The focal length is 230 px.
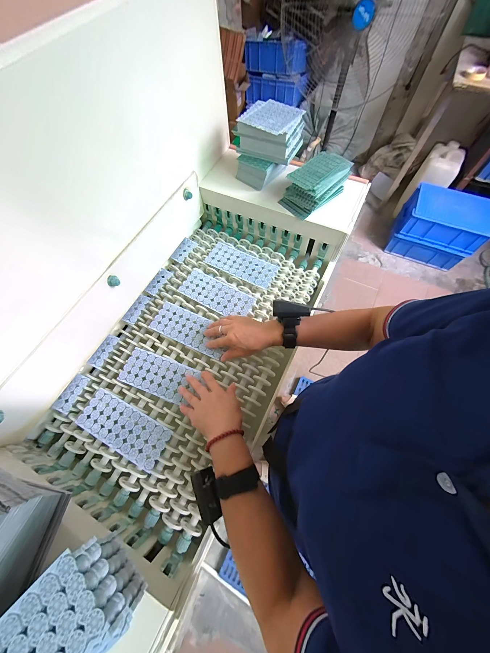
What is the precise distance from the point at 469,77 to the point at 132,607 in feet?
7.050

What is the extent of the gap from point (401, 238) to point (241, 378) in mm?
1775

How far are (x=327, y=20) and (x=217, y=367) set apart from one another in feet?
7.197

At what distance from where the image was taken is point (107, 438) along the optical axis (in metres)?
0.468

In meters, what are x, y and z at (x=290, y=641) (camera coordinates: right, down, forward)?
(0.043, 0.297, 0.218)

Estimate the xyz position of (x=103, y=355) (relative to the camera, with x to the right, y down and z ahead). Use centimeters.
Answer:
(-32.9, 6.7, 53.9)

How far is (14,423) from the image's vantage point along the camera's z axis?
0.423 m

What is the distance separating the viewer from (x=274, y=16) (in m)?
1.710

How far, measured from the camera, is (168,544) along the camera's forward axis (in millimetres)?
413

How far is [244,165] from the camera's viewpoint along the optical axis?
1.921 ft

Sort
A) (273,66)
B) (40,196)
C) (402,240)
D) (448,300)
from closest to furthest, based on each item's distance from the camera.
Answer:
1. (448,300)
2. (40,196)
3. (402,240)
4. (273,66)

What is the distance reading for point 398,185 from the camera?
74.61 inches

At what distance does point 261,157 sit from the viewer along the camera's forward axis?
1.856ft

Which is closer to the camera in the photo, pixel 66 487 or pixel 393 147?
pixel 66 487

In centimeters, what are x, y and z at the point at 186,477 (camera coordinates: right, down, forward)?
(-11.4, 29.1, 44.7)

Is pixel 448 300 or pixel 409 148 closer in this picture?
pixel 448 300

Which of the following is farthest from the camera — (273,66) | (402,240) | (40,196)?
(273,66)

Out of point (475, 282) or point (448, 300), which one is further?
point (475, 282)

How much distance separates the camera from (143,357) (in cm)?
53.3

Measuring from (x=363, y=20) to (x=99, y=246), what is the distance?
143.7cm

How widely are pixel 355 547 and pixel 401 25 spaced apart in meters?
1.752

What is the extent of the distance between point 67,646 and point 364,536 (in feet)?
0.946

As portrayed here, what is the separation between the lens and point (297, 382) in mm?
1454
